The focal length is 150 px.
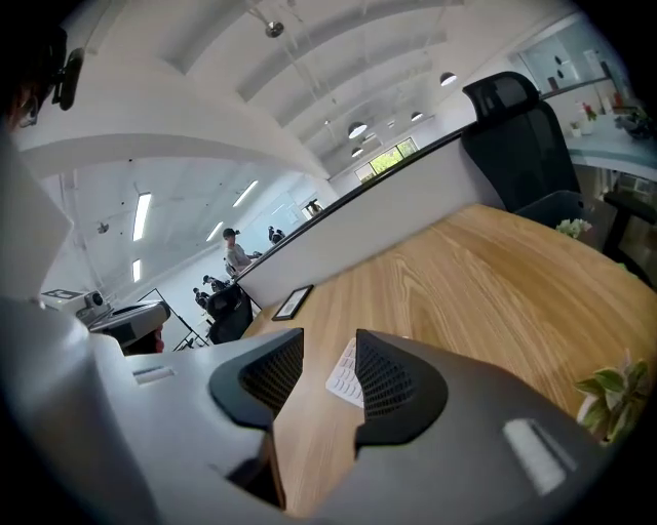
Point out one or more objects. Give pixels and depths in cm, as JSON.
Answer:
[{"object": "calculator", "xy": [346, 378], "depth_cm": 23.7}]

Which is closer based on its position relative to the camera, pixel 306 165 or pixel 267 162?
pixel 267 162

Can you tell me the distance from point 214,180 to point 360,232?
16.341ft

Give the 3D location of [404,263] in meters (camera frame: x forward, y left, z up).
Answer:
(0.453, -0.239, -0.014)

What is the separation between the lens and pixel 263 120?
2.48m

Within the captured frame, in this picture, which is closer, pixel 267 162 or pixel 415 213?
pixel 415 213

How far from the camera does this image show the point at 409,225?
1.840 feet

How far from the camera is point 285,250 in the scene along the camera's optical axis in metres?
0.72

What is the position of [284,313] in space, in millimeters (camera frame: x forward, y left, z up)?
(648, 188, -241)

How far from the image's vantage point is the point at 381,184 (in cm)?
52.5

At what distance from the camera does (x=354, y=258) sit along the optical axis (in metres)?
0.67

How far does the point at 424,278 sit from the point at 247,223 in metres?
6.24

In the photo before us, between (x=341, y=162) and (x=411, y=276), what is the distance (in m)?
6.57

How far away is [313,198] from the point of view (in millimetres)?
5081

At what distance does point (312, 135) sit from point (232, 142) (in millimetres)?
4304

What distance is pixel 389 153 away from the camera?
516.7 cm

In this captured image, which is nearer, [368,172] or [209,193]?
[209,193]

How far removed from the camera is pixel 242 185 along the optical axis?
15.383ft
